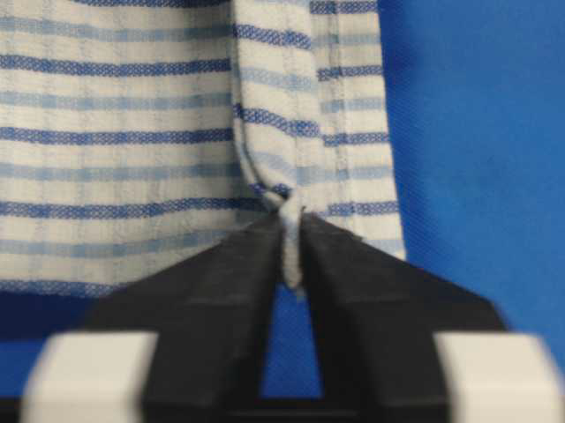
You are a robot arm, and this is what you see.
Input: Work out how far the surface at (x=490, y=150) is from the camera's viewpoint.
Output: Roughly 23.9 centimeters
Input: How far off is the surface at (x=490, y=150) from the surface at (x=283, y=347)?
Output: Roughly 12.1 centimeters
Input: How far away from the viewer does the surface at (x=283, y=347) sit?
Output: Roughly 21.1 centimeters
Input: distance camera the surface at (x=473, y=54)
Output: Roughly 24.9 centimeters
